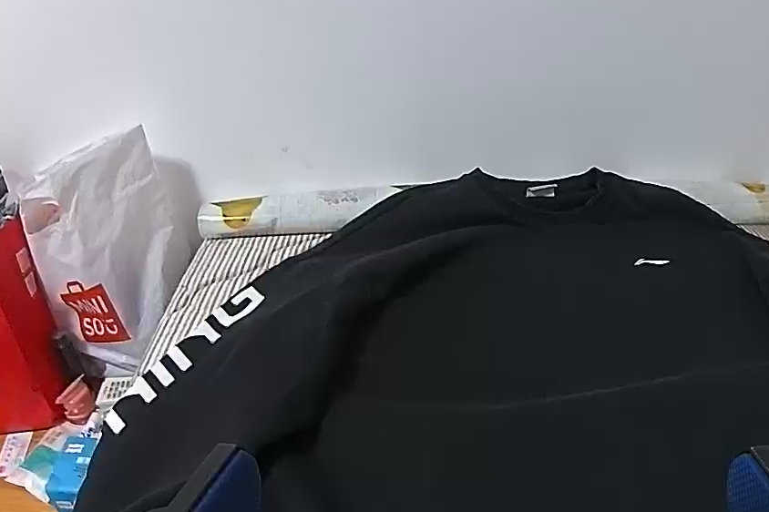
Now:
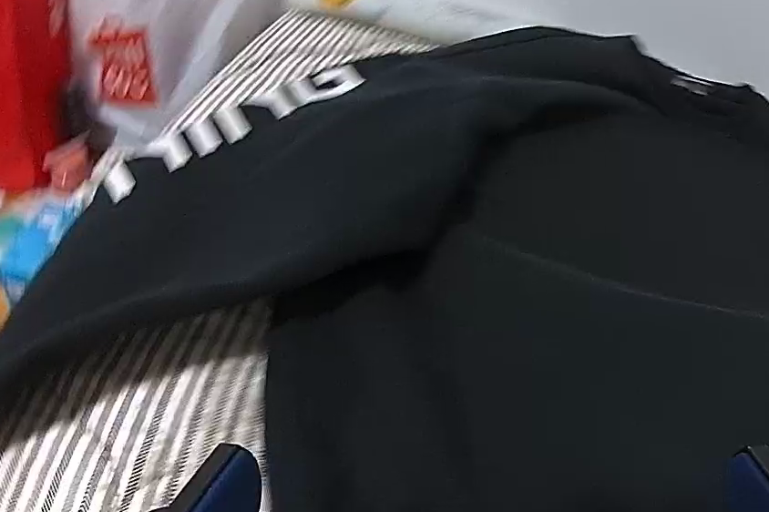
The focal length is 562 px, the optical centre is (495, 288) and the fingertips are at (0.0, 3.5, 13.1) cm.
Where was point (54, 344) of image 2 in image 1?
out of view
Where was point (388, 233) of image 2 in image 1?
[283, 423]
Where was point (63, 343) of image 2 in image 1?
out of view
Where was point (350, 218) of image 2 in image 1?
[262, 416]
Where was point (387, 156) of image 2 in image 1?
[282, 361]
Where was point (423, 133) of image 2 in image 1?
[306, 334]
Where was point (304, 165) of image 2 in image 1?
[230, 382]
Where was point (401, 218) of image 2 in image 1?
[290, 410]
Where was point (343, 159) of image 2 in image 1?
[254, 372]
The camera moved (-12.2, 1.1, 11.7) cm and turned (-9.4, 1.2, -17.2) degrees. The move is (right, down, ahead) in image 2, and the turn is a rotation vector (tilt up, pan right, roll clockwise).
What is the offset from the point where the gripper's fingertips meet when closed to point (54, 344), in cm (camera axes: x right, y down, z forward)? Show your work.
In image 1: out of view, so can't triangulate
Depth ≈ 17.8 cm
Right of the camera ≈ -18.2 cm
Down from the camera ≈ 2.3 cm
From the fingertips = (right, down, depth) − fingertips = (-18.2, 2.3, 17.8) − (0.0, 3.5, 13.1) = (-18.2, -1.2, 4.7) cm
Between the fingers? no
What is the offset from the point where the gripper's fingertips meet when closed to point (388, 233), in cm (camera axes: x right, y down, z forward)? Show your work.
In image 1: (283, 423)
Lens distortion: too large to triangulate
Depth ≈ 29.4 cm
Right of the camera = (x − centre x) × depth ÷ focal length = (388 − 495) × 29.4 ÷ 562 = -5.6 cm
Down from the camera = (y − centre y) × depth ÷ focal length = (233 − 288) × 29.4 ÷ 562 = -2.9 cm
From the fingertips = (right, down, depth) − fingertips = (-5.6, -2.9, 29.4) − (0.0, 3.5, 13.1) = (-5.6, -6.4, 16.3) cm
Between the fingers? no
